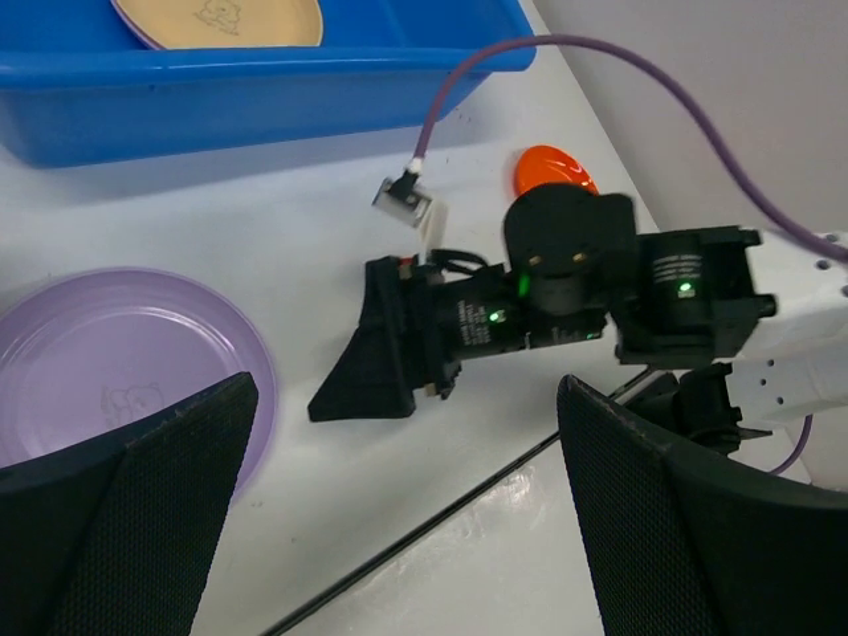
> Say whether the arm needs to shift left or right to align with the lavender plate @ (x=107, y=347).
left
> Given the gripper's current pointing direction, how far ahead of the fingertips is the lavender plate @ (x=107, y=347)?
approximately 143 millimetres
